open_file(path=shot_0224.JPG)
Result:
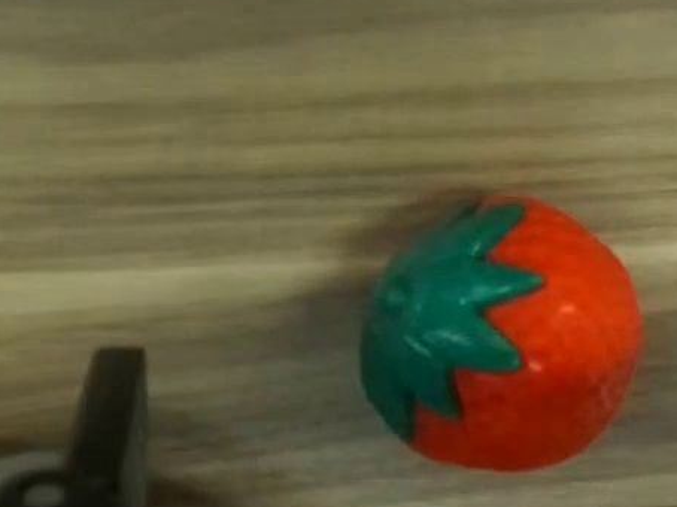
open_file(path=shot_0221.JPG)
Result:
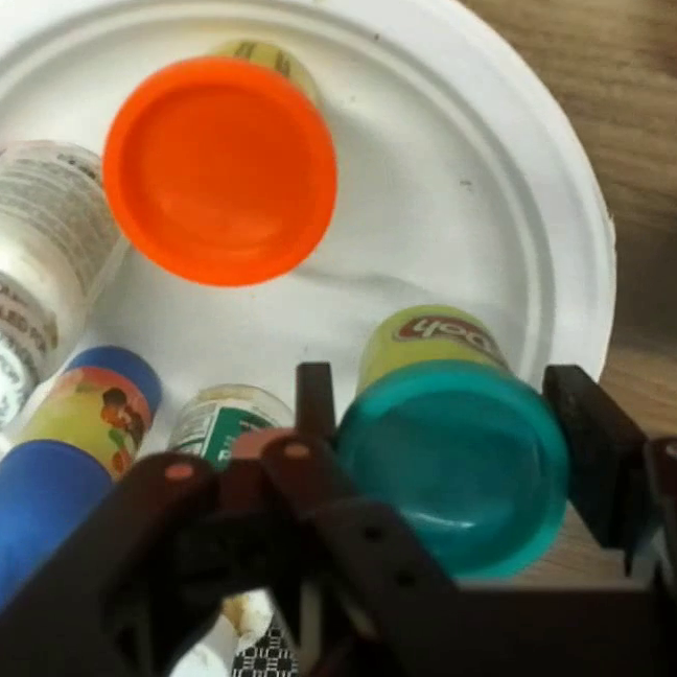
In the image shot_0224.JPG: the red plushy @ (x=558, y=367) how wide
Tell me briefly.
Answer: Best guess: 0.044m.
